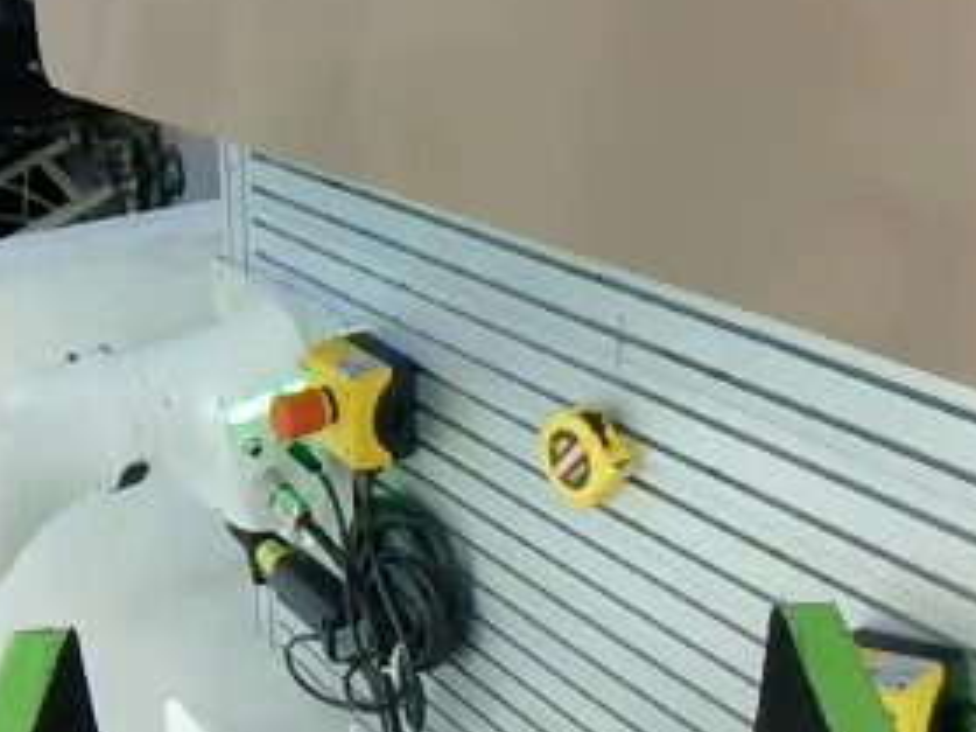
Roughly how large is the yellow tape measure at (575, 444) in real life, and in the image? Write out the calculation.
True size ~ 5.7 cm
Edge pixels: (557, 418), (610, 493)
Size in the image = sqrt((610 - 557)**2 + (493 - 418)**2) = 92 px
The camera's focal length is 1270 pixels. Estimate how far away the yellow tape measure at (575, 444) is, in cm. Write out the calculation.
Depth = focal length * true size / size in the image = 1270 * 5.7 / 92 = 78.7 cm
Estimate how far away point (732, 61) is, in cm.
45.9
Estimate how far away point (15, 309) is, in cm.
204.7
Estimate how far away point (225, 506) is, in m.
1.052
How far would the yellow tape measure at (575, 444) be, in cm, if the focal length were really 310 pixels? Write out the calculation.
Depth = focal length * true size / size in the image = 310 * 5.7 / 92 = 19.2 cm
